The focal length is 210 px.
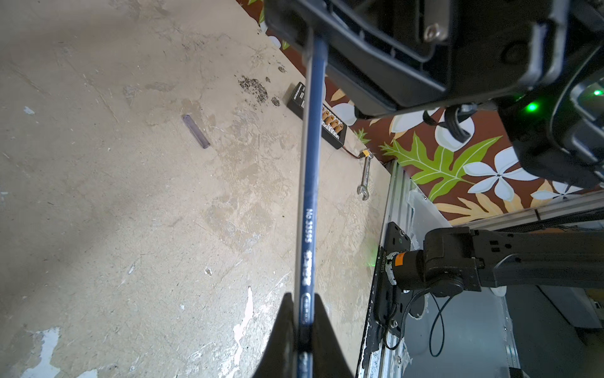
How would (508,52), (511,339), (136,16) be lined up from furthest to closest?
(511,339)
(136,16)
(508,52)

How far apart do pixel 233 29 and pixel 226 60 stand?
89 millimetres

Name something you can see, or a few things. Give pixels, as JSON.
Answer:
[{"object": "blue pencil", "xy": [309, 196]}]

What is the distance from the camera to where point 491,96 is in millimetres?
87

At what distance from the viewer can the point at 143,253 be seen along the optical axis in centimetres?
21.3

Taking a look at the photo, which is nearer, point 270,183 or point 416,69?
point 416,69

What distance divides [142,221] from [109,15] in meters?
0.270

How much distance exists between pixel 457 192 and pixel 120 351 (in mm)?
729

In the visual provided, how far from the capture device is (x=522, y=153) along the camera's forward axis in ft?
0.518

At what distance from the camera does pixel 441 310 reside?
46.5cm

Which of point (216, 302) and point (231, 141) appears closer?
point (216, 302)

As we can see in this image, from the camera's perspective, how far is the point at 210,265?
0.244 metres

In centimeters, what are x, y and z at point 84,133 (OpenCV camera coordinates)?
(-22.5, -5.2, 22.0)

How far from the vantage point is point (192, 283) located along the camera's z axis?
227mm

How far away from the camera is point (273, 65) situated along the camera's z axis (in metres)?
0.446

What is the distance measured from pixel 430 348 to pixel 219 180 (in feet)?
1.575

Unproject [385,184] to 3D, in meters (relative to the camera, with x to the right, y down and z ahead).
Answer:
(0.214, -0.005, 0.534)

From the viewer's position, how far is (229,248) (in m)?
0.262
